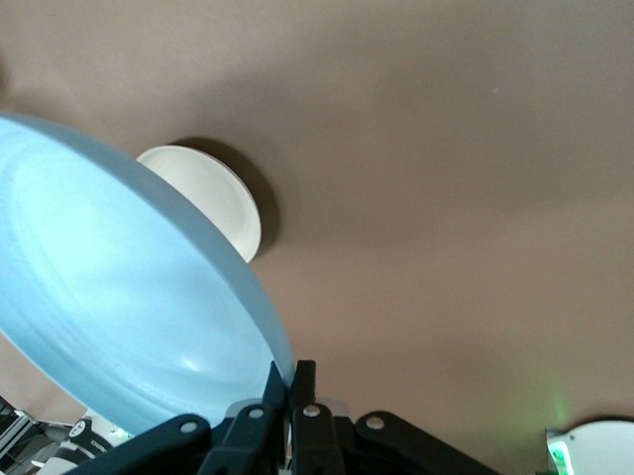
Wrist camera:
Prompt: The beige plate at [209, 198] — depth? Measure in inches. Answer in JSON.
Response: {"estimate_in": 20.1}

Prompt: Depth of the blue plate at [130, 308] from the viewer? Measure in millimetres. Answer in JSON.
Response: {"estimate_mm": 180}

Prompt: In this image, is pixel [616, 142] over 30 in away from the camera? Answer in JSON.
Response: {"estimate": false}

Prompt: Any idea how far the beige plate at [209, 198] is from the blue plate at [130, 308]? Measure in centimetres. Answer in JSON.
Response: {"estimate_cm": 34.6}

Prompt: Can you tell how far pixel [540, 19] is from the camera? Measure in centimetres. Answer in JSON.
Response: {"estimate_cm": 31.8}

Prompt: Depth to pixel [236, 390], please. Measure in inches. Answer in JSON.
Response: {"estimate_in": 7.5}

